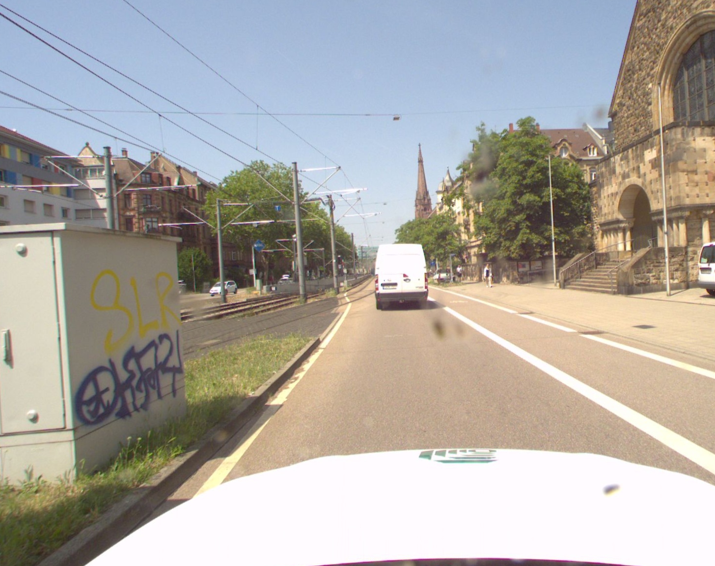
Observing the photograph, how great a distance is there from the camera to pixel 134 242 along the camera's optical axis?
4561mm

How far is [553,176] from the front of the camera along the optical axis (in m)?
31.0

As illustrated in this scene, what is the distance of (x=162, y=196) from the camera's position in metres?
77.2

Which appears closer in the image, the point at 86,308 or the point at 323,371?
the point at 86,308

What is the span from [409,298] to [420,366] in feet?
33.5

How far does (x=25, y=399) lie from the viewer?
384cm

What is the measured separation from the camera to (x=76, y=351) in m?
3.85

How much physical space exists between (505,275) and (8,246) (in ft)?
111

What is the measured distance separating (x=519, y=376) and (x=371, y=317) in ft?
30.6

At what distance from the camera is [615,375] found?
19.5 feet

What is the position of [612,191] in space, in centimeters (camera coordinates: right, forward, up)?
(1338, 2269, 471)

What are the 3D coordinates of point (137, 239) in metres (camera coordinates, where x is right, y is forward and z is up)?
(-1.85, 4.63, 0.39)

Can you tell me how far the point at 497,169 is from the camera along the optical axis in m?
35.4

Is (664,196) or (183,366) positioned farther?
(664,196)

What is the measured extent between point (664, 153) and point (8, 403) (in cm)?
1847

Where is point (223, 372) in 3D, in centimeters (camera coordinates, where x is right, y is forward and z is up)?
(-176, 719, -121)

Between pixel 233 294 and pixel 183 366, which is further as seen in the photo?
pixel 233 294

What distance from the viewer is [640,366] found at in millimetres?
6339

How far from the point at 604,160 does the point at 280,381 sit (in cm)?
2309

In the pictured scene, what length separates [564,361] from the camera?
279 inches

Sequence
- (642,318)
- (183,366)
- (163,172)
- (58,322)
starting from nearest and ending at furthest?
1. (58,322)
2. (183,366)
3. (642,318)
4. (163,172)

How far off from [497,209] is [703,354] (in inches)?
1062

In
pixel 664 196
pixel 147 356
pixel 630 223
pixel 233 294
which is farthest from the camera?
pixel 233 294
